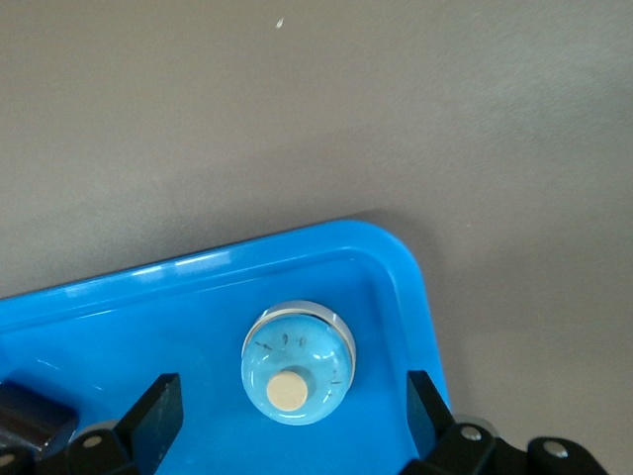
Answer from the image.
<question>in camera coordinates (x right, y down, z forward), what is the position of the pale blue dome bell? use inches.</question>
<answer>[-0.4, 2.1, 7.4]</answer>
